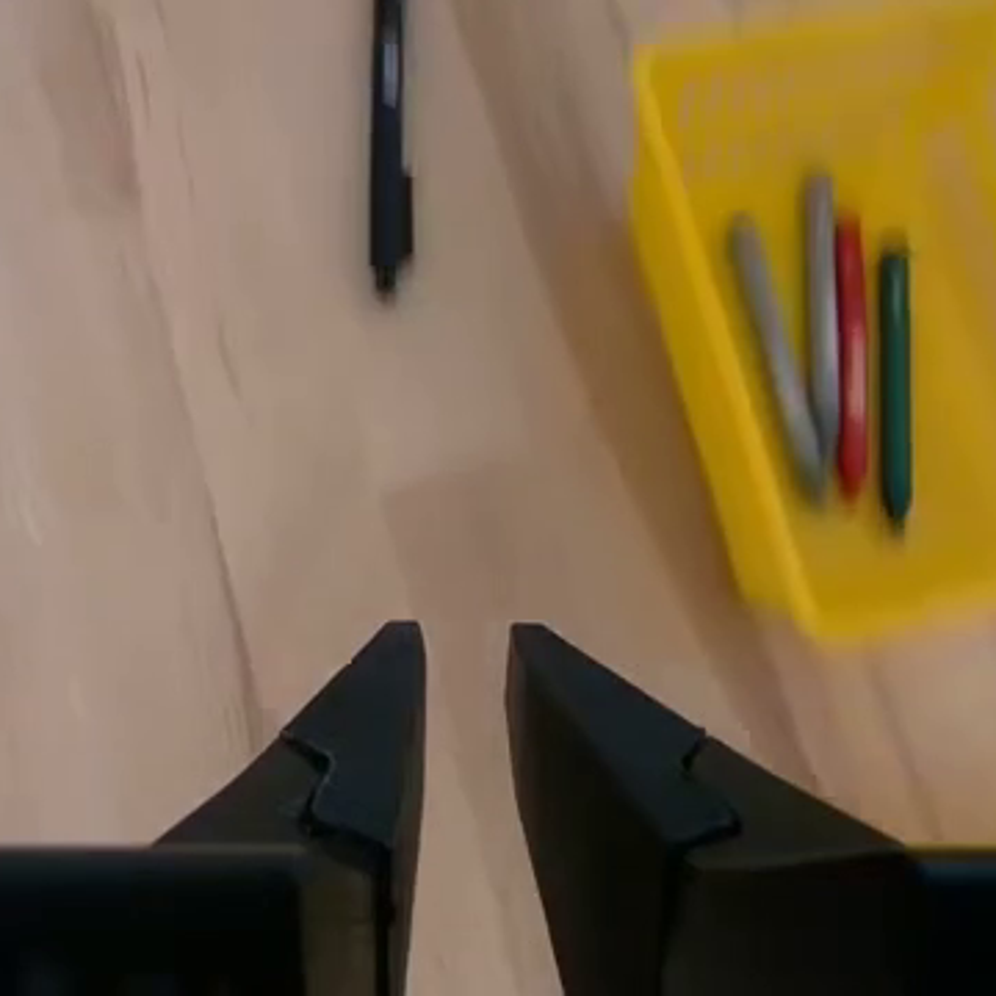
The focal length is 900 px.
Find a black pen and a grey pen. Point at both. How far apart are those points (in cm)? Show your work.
Black pen: pixel (391, 183), depth ≈ 26.9 cm
Grey pen: pixel (742, 236), depth ≈ 26.4 cm
Gap across the image ≈ 10.5 cm
Depth gap = 26.9 - 26.4 = 0.5 cm
Total distance = sqrt(gap across the image^2 + depth gap^2) = sqrt(10.5^2 + 0.5^2) = 10.5 cm
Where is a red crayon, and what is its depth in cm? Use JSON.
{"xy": [847, 233], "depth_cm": 26.5}
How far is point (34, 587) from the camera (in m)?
0.246
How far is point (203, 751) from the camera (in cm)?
23.7
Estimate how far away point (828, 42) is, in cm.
22.7
